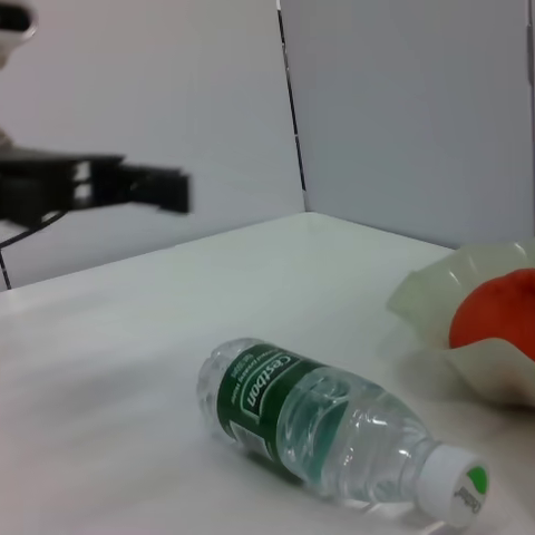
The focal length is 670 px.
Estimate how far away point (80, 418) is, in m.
0.468
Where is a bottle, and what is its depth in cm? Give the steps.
Location: (320, 420)
Opposite edges: (316, 488), (369, 382)
Size in pixels = sqrt((369 - 316)**2 + (488 - 382)**2) = 119 px
Actual size ~ 5.8 cm
Distance from the camera = focal length * actual size / size in pixels = 670 * 5.8 / 119 = 32.7 cm
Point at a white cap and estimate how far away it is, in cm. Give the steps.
Location: (451, 489)
Opposite edges: (421, 469), (484, 501)
Size in pixels = sqrt((484 - 421)**2 + (501 - 469)**2) = 71 px
Actual size ~ 3.1 cm
Distance from the camera = focal length * actual size / size in pixels = 670 * 3.1 / 71 = 29.3 cm
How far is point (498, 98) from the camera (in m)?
0.595
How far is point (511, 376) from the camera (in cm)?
36.8
